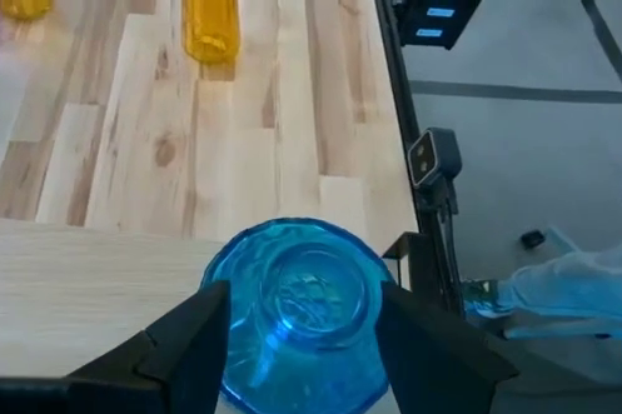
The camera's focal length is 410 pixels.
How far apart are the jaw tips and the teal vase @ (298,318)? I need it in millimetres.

6 mm

